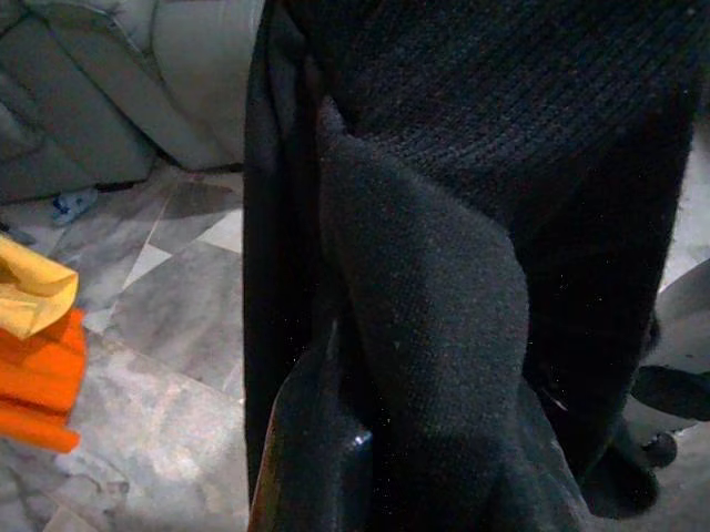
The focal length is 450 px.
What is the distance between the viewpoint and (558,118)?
0.06 m

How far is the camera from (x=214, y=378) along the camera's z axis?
88.8 centimetres

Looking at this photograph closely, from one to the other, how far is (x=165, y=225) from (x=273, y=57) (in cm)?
115.1

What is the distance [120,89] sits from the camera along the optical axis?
0.92 meters

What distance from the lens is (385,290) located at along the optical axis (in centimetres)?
5.5

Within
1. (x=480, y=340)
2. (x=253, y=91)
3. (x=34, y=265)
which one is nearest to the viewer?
(x=480, y=340)

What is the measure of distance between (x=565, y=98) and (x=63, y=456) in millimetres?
1100

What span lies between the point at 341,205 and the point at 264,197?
4.8 cm

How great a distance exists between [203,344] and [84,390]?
276 millimetres

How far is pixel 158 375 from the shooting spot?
3.028 feet

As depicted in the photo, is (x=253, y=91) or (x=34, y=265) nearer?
(x=253, y=91)

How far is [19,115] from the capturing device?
0.96 metres

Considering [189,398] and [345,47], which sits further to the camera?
[189,398]

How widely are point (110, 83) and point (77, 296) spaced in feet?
1.68

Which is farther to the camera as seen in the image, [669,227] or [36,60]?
[36,60]

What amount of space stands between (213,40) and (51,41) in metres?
0.32

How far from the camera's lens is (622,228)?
74 millimetres

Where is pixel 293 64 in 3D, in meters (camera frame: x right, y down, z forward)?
(-0.013, -0.040, 0.089)

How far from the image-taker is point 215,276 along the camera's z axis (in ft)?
3.33

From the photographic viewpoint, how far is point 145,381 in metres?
0.92

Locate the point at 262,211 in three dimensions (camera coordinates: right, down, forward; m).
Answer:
(-0.022, -0.013, 0.104)

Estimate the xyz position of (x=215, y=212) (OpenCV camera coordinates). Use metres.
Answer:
(-0.355, -0.136, 1.122)

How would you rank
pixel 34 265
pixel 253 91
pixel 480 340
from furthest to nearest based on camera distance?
pixel 34 265
pixel 253 91
pixel 480 340
